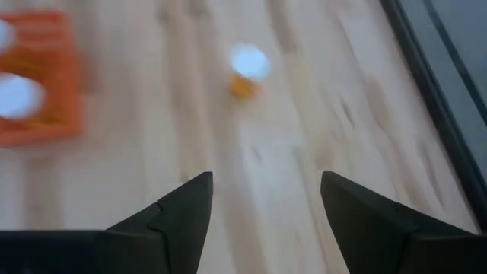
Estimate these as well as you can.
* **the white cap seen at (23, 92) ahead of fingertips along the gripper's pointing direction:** 0.146 metres
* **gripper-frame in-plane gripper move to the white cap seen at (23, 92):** left: 0.229 metres / up: 0.013 metres
